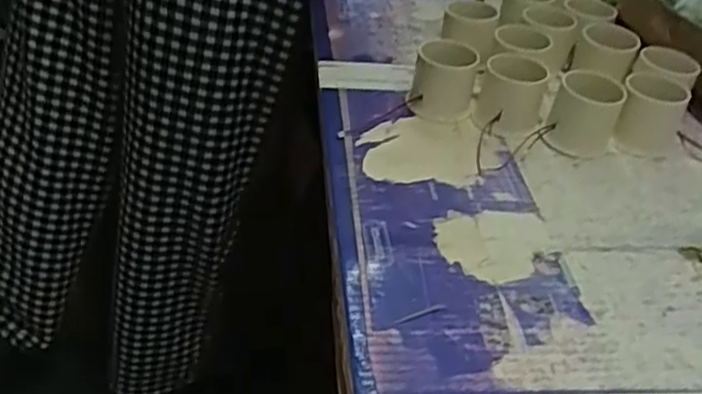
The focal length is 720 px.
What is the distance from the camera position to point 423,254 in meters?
0.464

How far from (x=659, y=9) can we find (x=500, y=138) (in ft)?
0.815

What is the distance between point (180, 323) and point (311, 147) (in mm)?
313

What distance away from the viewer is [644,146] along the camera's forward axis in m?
0.588

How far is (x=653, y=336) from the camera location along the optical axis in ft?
1.394

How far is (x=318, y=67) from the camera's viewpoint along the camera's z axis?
0.650 metres

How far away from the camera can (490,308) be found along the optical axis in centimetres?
43.0

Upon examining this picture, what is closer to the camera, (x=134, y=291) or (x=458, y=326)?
(x=458, y=326)

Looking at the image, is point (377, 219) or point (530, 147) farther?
point (530, 147)

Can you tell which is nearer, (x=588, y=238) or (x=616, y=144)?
(x=588, y=238)

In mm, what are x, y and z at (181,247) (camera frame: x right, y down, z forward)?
(-223, 67, 946)

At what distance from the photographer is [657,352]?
1.365ft

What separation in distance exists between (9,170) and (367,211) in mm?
706

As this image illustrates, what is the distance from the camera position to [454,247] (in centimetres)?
47.2

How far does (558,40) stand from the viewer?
65.4cm

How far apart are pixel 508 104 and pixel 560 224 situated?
0.127 metres

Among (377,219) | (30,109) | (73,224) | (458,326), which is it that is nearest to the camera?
(458,326)

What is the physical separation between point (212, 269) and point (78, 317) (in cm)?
28.3

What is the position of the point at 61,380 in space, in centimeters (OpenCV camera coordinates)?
(-45.6, 29.0, 113.7)

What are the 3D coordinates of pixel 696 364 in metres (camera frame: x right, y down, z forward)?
(0.197, 0.096, 0.410)

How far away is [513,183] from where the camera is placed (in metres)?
0.537

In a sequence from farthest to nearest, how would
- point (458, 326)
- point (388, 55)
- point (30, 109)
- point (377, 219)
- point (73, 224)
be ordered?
point (73, 224) > point (30, 109) > point (388, 55) > point (377, 219) > point (458, 326)

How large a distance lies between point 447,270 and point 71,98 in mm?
613
